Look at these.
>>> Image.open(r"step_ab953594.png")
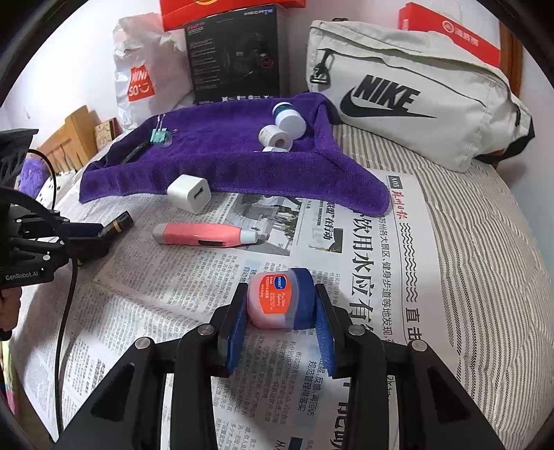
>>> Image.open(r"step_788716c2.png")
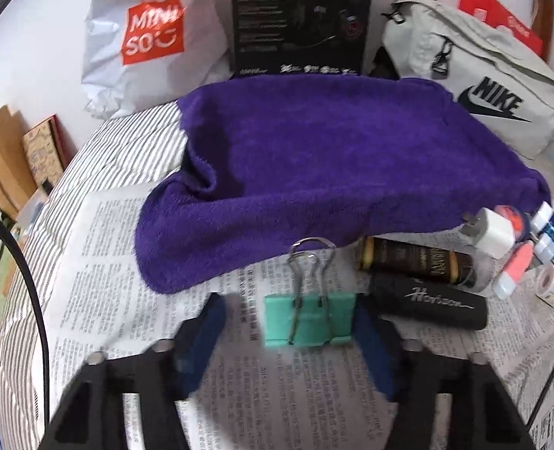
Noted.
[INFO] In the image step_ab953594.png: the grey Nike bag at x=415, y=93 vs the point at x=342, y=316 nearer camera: The point at x=342, y=316.
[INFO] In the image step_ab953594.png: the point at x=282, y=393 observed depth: 8.6 centimeters.
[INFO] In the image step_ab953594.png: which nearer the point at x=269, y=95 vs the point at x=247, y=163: The point at x=247, y=163.
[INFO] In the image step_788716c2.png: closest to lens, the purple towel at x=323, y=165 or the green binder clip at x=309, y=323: The green binder clip.
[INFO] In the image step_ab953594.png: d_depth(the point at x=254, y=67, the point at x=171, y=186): 16.2 centimeters.
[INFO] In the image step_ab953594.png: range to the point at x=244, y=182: 18.3 centimeters.
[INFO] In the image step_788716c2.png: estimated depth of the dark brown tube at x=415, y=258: 12.3 centimeters.
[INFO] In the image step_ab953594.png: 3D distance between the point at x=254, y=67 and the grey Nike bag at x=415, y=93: 31.2 centimeters.
